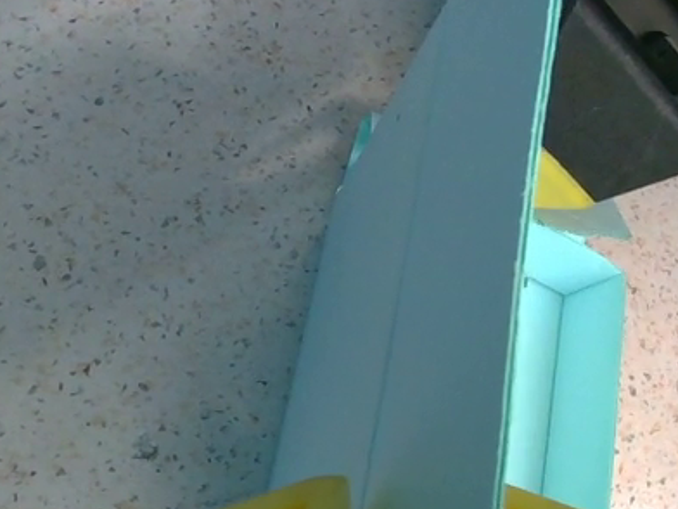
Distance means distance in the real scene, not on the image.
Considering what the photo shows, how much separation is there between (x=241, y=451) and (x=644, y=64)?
17.3 centimetres

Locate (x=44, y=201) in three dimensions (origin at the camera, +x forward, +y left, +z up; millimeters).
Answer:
(239, 101, 18)

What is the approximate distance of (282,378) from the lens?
0.783 ft

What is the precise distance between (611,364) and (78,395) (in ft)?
0.584

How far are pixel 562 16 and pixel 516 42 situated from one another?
0.340ft

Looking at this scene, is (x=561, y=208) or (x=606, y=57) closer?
(x=606, y=57)

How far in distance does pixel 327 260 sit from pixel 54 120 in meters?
0.111

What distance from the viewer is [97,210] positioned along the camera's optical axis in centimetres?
24.2

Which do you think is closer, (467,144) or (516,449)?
(467,144)

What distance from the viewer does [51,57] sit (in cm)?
25.3

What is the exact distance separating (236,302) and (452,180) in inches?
6.24

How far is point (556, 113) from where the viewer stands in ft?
0.597

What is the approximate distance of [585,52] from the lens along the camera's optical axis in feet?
0.567

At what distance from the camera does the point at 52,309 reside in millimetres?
230

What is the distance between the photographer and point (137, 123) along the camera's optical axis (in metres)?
0.253

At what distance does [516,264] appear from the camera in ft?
0.218

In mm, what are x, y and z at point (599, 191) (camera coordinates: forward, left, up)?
(190, -76, 18)

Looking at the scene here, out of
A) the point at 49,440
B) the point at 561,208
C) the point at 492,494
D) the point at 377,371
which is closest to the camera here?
the point at 492,494

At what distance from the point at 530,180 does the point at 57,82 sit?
0.225 meters

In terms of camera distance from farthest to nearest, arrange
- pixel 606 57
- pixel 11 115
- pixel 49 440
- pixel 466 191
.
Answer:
pixel 11 115 > pixel 49 440 > pixel 606 57 > pixel 466 191

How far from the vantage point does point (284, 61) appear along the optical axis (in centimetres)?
27.2

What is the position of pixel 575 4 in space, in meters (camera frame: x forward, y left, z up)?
(0.168, -0.060, 0.064)

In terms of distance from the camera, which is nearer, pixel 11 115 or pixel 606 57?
pixel 606 57
